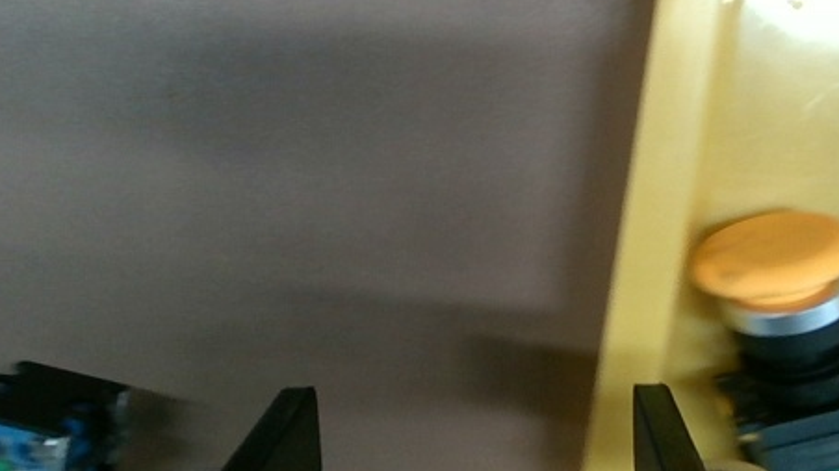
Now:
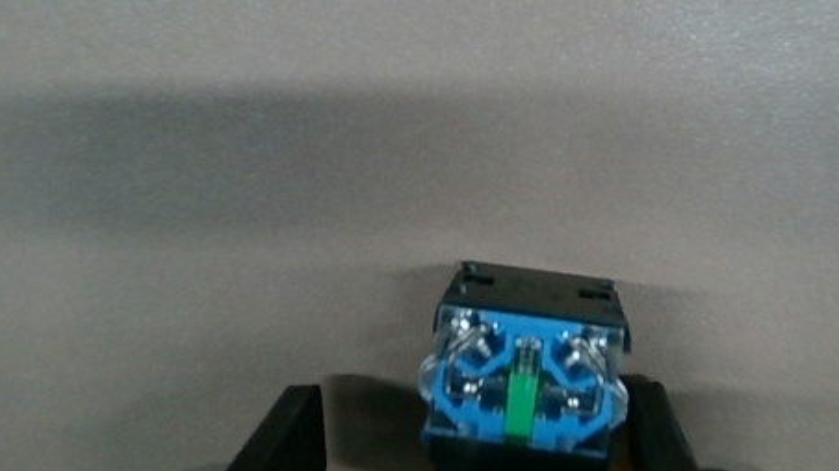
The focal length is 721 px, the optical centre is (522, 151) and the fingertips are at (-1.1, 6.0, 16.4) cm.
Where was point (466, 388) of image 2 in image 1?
out of view
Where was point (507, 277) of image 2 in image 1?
[35, 382]
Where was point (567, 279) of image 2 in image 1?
[84, 385]
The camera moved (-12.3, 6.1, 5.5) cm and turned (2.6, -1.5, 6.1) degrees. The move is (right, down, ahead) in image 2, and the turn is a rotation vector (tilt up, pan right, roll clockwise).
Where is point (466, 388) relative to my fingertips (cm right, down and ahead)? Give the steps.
In image 1: out of view, so can't triangulate
Depth ≈ 12.5 cm
Right of the camera = (x - centre x) · depth / focal length = (466 - 522) · 12.5 / 721 = -1.0 cm
Down from the camera = (y - centre y) · depth / focal length = (388 - 151) · 12.5 / 721 = 4.1 cm
From the fingertips = (right, down, depth) - fingertips = (-1.0, 4.1, 12.5) - (-1.1, 6.0, 16.4) = (0.1, -1.9, -3.9) cm
Is that point where the fingertips would close? no
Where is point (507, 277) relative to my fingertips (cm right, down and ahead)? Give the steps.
In image 1: (35, 382)
Lens distortion: small
With the camera's turn undone = (35, 382) rotated by (-2.6, 1.5, -6.1) degrees = (83, 464)
Parallax in x = 83 - 507 = -424 px
Pixels from centre = 83 - 522 = -439 px
Depth = (focal length · move right - pixels from centre · move ahead) / parallax = (721 · (-12.3) - (-439) · 5.5) / (-424) = (-8868.3 - (-2414.5)) / (-424) = -6453.8 / (-424) = 15.2 cm
Right of the camera = (x - centre x) · depth / focal length = (507 - 522) · 15.2 / 721 = -0.3 cm
Down from the camera = (y - centre y) · depth / focal length = (277 - 151) · 15.2 / 721 = 2.7 cm
From the fingertips = (right, down, depth) - fingertips = (-0.3, 2.7, 15.2) - (-1.1, 6.0, 16.4) = (0.8, -3.3, -1.2) cm
Is that point where the fingertips would close? no
